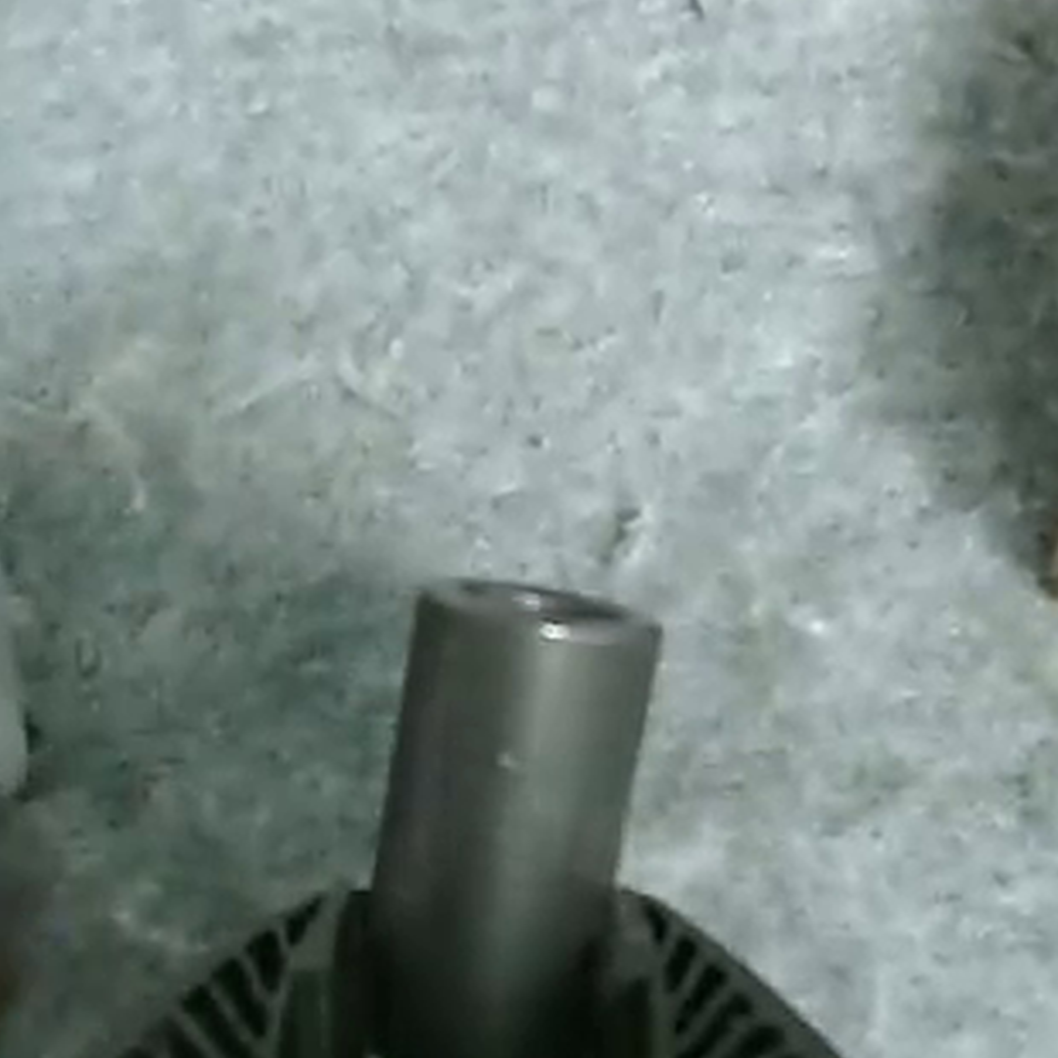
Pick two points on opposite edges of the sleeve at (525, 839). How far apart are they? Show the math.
Real size ≈ 2.0 cm
Edge pixels: (383, 815), (619, 855)
Apparent size = √((619 − 383)² + (855 − 815)²) = 239 px
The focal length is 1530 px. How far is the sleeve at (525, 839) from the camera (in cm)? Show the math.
Depth = focal length × real size / apparent size = 1530 × 2.0 / 239 = 12.8 cm
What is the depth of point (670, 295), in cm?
19.7
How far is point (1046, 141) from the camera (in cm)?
20.0
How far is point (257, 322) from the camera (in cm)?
20.5
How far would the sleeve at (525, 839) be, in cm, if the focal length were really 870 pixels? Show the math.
Depth = focal length × real size / apparent size = 870 × 2.0 / 239 = 7.3 cm
